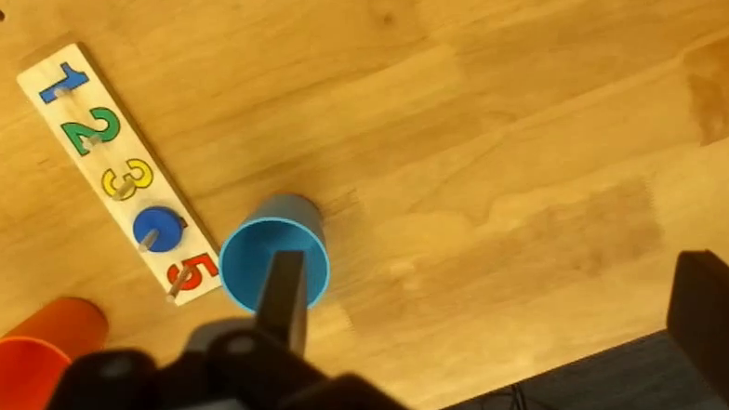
Suppose the orange cup at (66,324) stays put and the blue cup at (288,210) is blown toward it. Would the blue cup at (288,210) drift to the right in the photo?
[a] no [b] yes
=> a
Which direction, left or right from the camera's perspective, does the blue cup at (288,210) travel if someone pushes it directly toward the orange cup at (66,324)?
[a] right [b] left
=> b
Dragging the low wooden number board at (97,134) to the left in the image: toward the centre or away from the centre?
[a] toward the centre [b] away from the centre
=> b
In pixel coordinates where y counts downward from the top row, which of the blue cup at (288,210) or the orange cup at (66,324) has the larger y value?
[a] the orange cup [b] the blue cup
=> a
